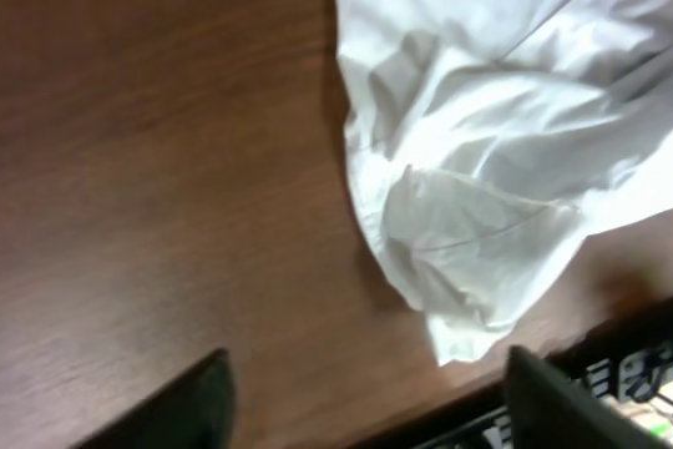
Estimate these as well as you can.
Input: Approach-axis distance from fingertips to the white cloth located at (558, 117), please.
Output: Approximately 0.191 m.
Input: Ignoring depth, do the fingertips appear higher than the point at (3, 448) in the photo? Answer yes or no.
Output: Yes.
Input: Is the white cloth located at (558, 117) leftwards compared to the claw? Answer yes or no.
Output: No.
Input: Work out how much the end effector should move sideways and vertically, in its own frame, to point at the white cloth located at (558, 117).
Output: Right by 0.119 m, then up by 0.021 m.
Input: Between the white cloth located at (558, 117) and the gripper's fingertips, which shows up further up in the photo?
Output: The white cloth located at (558, 117).
